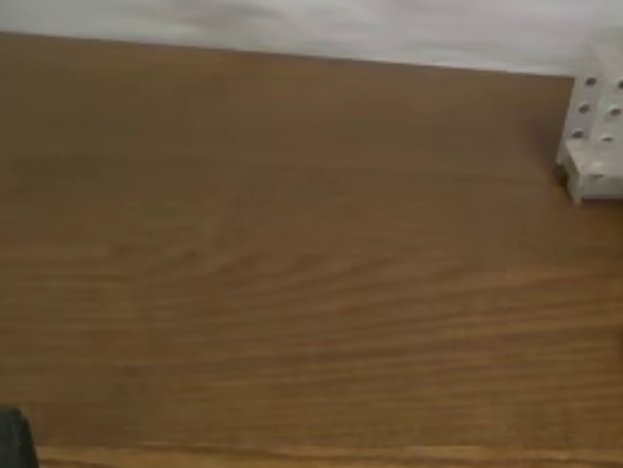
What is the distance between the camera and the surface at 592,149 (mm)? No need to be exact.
Approximately 457 millimeters.

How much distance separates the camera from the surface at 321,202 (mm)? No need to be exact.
Approximately 455 millimeters.

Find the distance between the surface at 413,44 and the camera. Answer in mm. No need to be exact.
Approximately 620 millimeters.

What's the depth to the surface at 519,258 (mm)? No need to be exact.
Approximately 420 millimeters.

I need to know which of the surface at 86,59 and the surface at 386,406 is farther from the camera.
The surface at 86,59.

